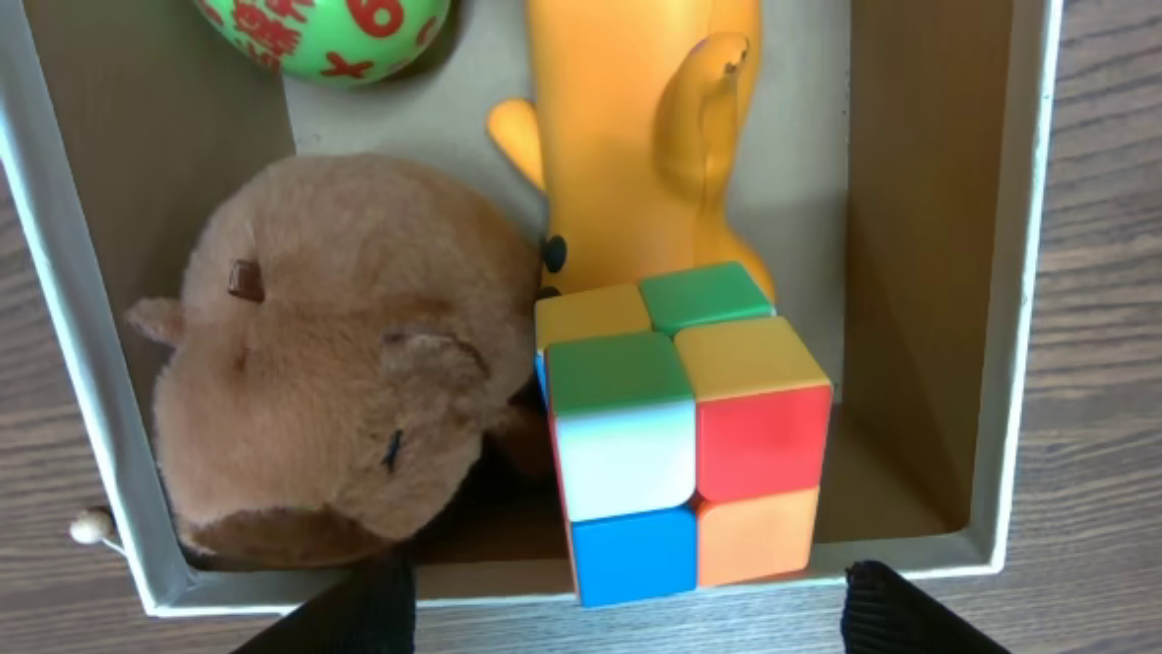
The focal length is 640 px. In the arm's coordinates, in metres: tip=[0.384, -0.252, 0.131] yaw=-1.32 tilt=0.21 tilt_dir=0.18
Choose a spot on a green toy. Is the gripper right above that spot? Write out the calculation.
Green toy: pixel (340, 42)
Where the gripper would land: (628, 511)
Gap right in the image ≈ -0.069 m
Gap up in the image ≈ 0.092 m
Image right, in the arm's axes = (cos(yaw), sin(yaw)) = (cos(-1.32), sin(-1.32)) = (0.248, -0.969)
Image up, in the arm's axes = (-sin(yaw), cos(yaw)) = (0.969, 0.248)
Move = gap right × image right + gap up × image up = -0.069 × (0.248, -0.969) + 0.092 × (0.969, 0.248) = (0.072, 0.090) m
New position = tip + move = (0.384, -0.252) + (0.072, 0.090) = (0.456, -0.162) m
Distance to move = √(0.072² + 0.090²) = 0.115 m
Lined up (within 0.02 m)? 0.115 ≥ 0.02, so no
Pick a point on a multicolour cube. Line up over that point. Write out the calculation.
Multicolour cube: pixel (682, 378)
Where the gripper would land: (628, 511)
Gap right in the image ≈ 0.009 m
Gap up in the image ≈ 0.024 m
Image right, in the arm's axes = (cos(yaw), sin(yaw)) = (cos(-1.32), sin(-1.32)) = (0.248, -0.969)
Image up, in the arm's axes = (-sin(yaw), cos(yaw)) = (0.969, 0.248)
Move = gap right × image right + gap up × image up = 0.009 × (0.248, -0.969) + 0.024 × (0.969, 0.248) = (0.025, -0.003) m
New position = tip + move = (0.384, -0.252) + (0.025, -0.003) = (0.409, -0.255) m
Distance to move = √(0.025² + (-0.003)²) = 0.025 m
Lined up before moving (within 0.02 m)? 0.025 ≥ 0.02, so no
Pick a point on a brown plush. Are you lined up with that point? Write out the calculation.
Brown plush: pixel (344, 374)
Where the gripper would land: (628, 511)
Gap right in the image ≈ -0.055 m
Gap up in the image ≈ 0.022 m
Image right, in the arm's axes = (cos(yaw), sin(yaw)) = (cos(-1.32), sin(-1.32)) = (0.248, -0.969)
Image up, in the arm's axes = (-sin(yaw), cos(yaw)) = (0.969, 0.248)
Move = gap right × image right + gap up × image up = -0.055 × (0.248, -0.969) + 0.022 × (0.969, 0.248) = (0.008, 0.059) m
New position = tip + move = (0.384, -0.252) + (0.008, 0.059) = (0.392, -0.193) m
Distance to move = √(0.008² + 0.059²) = 0.060 m
Lined up (within 0.02 m)? 0.060 ≥ 0.02, so no
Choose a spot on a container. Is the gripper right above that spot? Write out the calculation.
Container: pixel (890, 178)
Where the gripper would land: (628, 511)
Gap right in the image ≈ 0.074 m
Gap up in the image ≈ 0.062 m
Image right, in the arm's axes = (cos(yaw), sin(yaw)) = (cos(-1.32), sin(-1.32)) = (0.248, -0.969)
Image up, in the arm's axes = (-sin(yaw), cos(yaw)) = (0.969, 0.248)
Move = gap right × image right + gap up × image up = 0.074 × (0.248, -0.969) + 0.062 × (0.969, 0.248) = (0.078, -0.056) m
New position = tip + move = (0.384, -0.252) + (0.078, -0.056) = (0.462, -0.308) m
Distance to move = √(0.078² + (-0.056)²) = 0.096 m
Lined up (within 0.02 m)? 0.096 ≥ 0.02, so no
